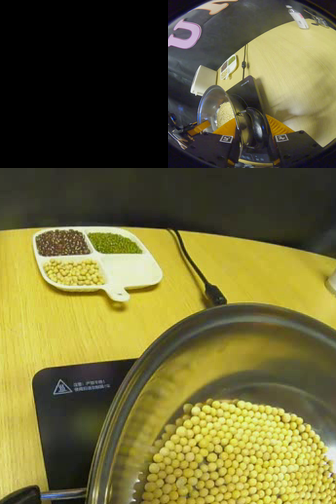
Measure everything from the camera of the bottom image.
Prompt: What's the distance from my viewpoint to the soybeans at x=244, y=483?
Response: 17.0 cm.

Prompt: What's the distance from my viewpoint to the cooktop at x=75, y=416?
Response: 18.0 cm.

Prompt: What's the distance from my viewpoint to the point at x=185, y=392?
Response: 17.8 cm.

